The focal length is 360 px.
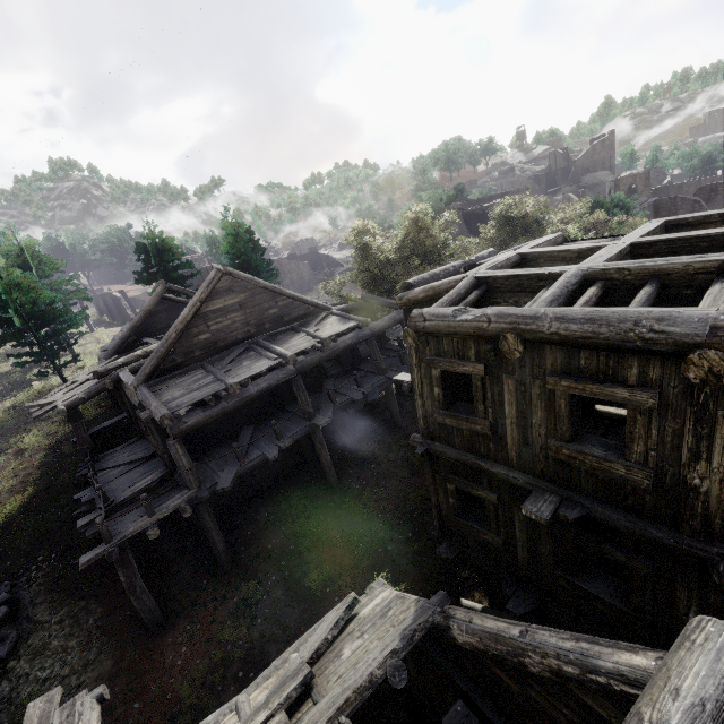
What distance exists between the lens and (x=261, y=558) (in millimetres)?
12539

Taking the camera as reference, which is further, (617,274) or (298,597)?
(298,597)

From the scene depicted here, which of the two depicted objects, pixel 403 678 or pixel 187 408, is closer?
pixel 403 678

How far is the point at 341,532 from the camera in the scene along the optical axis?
512 inches

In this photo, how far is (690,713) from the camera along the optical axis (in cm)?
237

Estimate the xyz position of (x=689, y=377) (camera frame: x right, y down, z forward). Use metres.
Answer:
(3.70, 0.17, 4.09)

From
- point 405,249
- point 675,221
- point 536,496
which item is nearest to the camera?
point 536,496

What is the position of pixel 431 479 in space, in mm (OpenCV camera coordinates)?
(1622, 2729, 8438)

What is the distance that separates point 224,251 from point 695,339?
103ft

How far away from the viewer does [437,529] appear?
9008 mm

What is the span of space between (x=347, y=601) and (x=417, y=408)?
3.85 m

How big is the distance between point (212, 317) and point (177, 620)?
10016 mm

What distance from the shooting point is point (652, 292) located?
5.51 meters

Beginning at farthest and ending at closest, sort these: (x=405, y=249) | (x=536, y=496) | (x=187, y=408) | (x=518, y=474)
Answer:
(x=405, y=249), (x=187, y=408), (x=518, y=474), (x=536, y=496)

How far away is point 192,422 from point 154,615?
575cm

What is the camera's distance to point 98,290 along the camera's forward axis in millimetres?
79375

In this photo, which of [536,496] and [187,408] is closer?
[536,496]

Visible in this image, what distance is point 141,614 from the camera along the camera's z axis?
10.6 metres

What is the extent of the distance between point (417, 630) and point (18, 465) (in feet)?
77.3

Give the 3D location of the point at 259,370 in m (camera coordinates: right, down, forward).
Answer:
(-3.62, 0.30, 12.80)

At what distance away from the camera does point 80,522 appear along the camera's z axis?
1139cm

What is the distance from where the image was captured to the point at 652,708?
8.00 ft

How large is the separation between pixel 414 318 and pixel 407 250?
1452 cm
